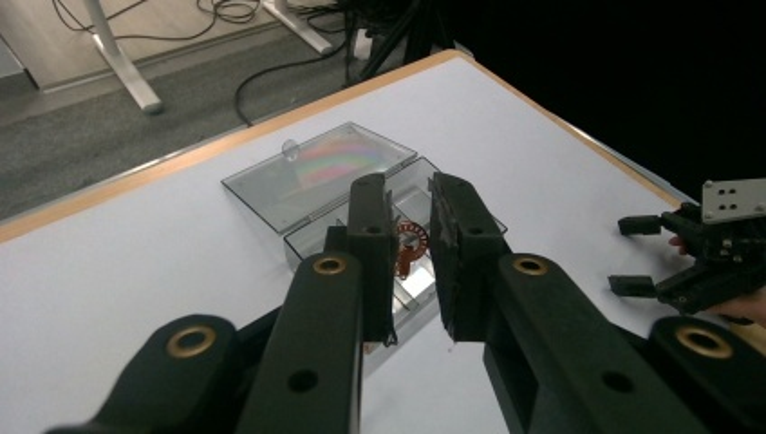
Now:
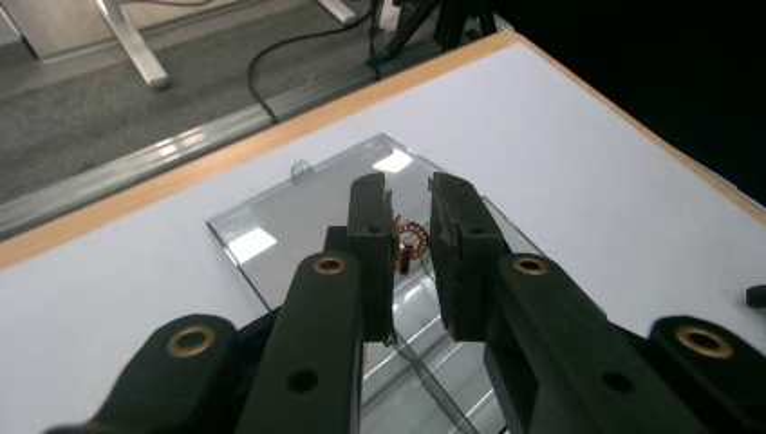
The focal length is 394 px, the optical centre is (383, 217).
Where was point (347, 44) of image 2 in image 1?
[325, 71]
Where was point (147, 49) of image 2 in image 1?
[141, 79]
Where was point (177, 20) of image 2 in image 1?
[168, 53]
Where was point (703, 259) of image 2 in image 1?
[595, 206]
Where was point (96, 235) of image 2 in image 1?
[138, 192]
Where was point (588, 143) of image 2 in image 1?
[511, 128]
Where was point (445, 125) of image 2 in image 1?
[400, 117]
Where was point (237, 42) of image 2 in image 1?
[224, 71]
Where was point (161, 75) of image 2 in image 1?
[155, 101]
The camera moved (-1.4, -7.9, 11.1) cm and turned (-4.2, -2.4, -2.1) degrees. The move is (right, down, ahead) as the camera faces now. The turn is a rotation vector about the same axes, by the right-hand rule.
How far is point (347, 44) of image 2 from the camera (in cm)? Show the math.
Same point in image 1: (325, 71)
Lens distortion: small
Without the rotation = (325, 71) rotated by (4.2, 2.4, 2.1) degrees = (346, 36)
Parallax in y = 36 - 44 = -8 px, too small to triangulate
Depth: about 148.1 cm
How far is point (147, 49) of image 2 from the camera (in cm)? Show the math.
Same point in image 1: (141, 79)
Lens distortion: small
Without the rotation = (141, 79) rotated by (4.2, 2.4, 2.1) degrees = (162, 41)
Parallax in x = 162 - 147 = 15 px
Pixels from centre = 162 - 383 = -221 px
Depth = (focal length * move right - pixels from centre * move ahead) / parallax = (394 * (-1.4) - (-221) * 11.1) / 15 = (-551.6 - (-2453.1)) / 15 = 1901.5 / 15 = 126.8 cm
